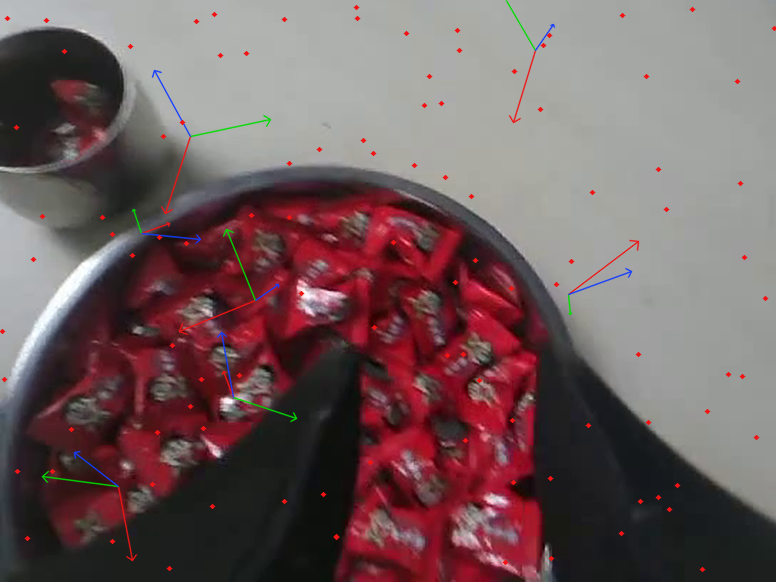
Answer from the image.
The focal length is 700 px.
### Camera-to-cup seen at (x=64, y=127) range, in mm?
about 308 mm

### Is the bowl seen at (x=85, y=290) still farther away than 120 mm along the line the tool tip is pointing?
yes

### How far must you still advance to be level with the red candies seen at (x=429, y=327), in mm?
about 181 mm

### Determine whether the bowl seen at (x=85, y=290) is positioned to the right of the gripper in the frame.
no

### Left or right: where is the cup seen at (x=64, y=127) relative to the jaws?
left

